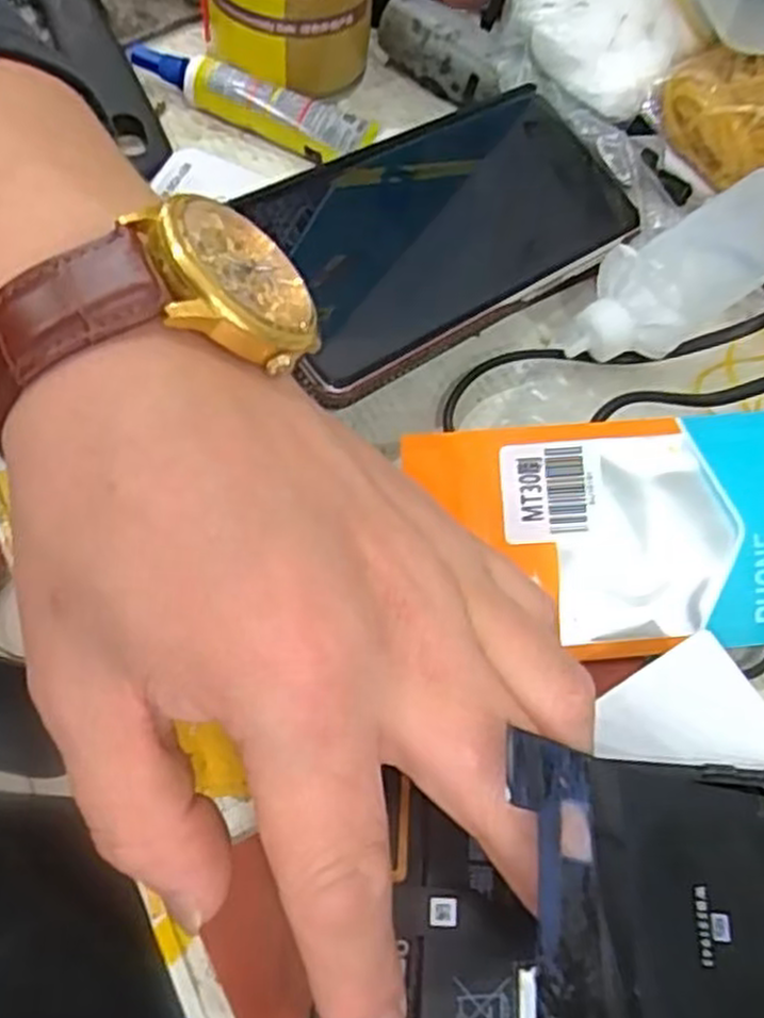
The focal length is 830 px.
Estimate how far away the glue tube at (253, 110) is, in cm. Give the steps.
Opposite edges: (127, 50), (366, 146)
Physical size ≈ 10.3 cm
Apparent size = sqrt((366 - 127)^2 + (146 - 50)^2) = 258 px
Distance = focal length * physical size / apparent size = 830 * 10.3 / 258 = 33.1 cm
